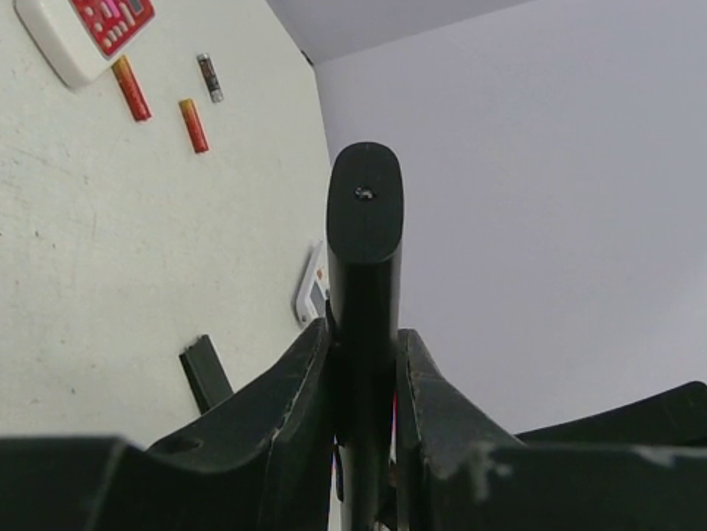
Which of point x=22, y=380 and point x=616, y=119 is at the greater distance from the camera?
Point x=616, y=119.
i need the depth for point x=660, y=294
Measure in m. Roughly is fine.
0.78 m.
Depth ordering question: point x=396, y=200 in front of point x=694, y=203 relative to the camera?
Yes.
